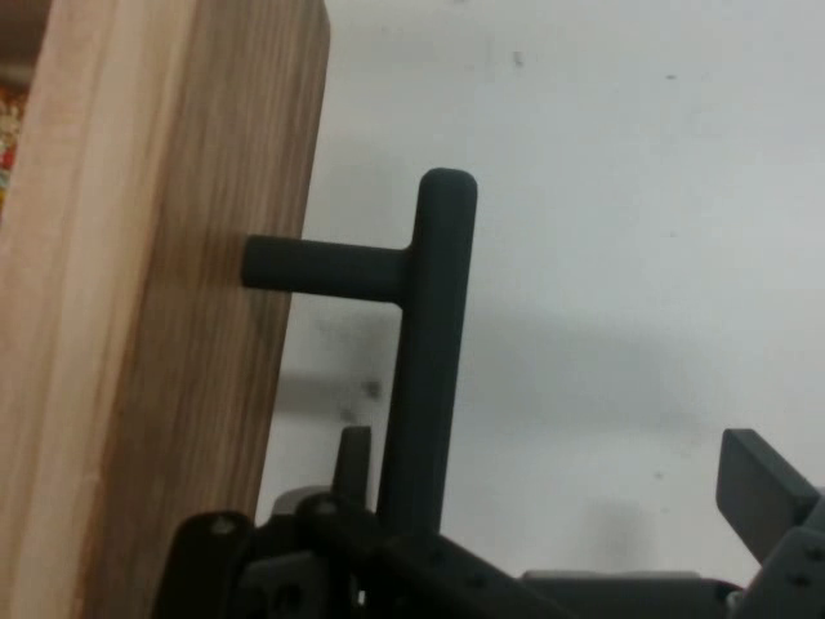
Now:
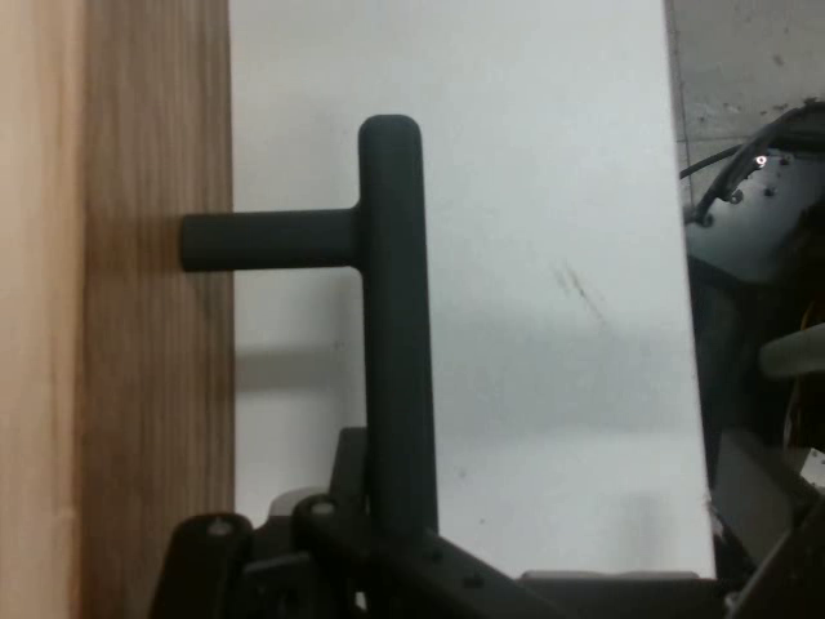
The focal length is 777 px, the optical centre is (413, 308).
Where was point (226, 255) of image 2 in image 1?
moved
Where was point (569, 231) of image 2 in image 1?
out of view
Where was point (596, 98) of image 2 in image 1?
out of view
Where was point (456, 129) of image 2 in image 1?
out of view
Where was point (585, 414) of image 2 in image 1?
out of view
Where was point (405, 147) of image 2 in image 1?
moved
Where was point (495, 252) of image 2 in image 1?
out of view
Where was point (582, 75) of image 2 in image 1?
out of view
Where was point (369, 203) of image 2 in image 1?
moved
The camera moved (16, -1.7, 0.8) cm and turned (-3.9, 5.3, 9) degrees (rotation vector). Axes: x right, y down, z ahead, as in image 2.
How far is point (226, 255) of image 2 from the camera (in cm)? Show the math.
Match in image 1: it moved, so can't triangulate
Estimated depth: about 15.9 cm
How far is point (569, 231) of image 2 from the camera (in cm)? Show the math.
Match in image 1: out of view, so can't triangulate
Estimated depth: about 25.6 cm
